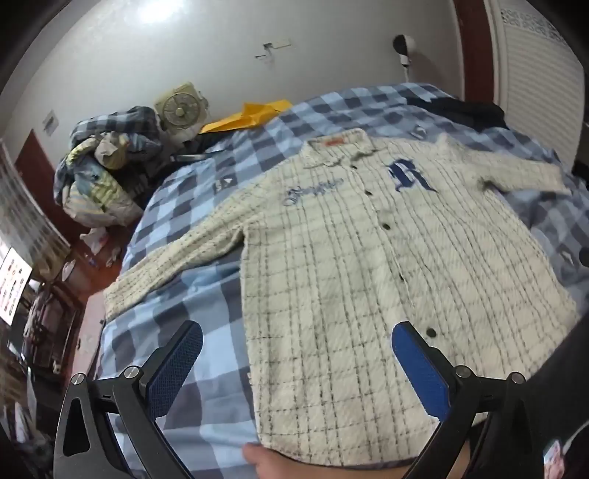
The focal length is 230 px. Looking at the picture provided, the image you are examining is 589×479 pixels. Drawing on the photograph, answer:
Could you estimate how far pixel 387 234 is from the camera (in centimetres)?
32.6

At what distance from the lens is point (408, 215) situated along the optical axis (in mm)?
342

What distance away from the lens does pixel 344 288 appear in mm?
292

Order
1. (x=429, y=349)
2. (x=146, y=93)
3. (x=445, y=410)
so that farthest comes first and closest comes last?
1. (x=146, y=93)
2. (x=429, y=349)
3. (x=445, y=410)

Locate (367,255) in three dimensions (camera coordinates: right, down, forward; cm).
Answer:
(9.9, 0.1, 31.2)

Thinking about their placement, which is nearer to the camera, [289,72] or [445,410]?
[445,410]

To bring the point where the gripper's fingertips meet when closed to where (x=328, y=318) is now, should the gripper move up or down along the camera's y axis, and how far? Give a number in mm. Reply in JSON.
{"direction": "down", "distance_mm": 43}

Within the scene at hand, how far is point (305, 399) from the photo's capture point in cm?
21.4

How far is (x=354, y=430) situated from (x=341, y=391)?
48 mm

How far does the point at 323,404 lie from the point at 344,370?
0.147 ft

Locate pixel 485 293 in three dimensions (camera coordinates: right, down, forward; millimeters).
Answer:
(246, 51, 220)

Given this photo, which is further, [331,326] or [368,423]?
[331,326]

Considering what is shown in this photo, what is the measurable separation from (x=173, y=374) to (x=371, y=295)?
0.798 feet

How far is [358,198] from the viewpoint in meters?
0.394

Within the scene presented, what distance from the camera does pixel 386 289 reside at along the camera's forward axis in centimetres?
27.3

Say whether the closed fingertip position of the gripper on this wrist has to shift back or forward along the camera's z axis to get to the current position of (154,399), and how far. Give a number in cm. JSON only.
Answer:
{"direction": "back", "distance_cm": 6.6}

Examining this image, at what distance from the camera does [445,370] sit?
77 mm

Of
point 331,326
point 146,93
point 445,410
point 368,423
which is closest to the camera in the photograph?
point 445,410

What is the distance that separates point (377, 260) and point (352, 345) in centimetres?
12.2

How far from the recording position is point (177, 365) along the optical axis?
0.304 ft

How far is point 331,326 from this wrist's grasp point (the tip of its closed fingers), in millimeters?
148

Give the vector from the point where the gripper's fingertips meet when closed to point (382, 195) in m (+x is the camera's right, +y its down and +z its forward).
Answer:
(0.156, -0.143, 0.257)

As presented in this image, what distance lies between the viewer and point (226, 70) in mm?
1188

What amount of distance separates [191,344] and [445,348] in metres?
0.253

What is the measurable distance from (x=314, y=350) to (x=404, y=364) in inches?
6.03

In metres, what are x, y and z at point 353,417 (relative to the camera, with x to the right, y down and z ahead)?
(0.058, 0.170, 0.189)

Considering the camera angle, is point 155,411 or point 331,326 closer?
point 155,411
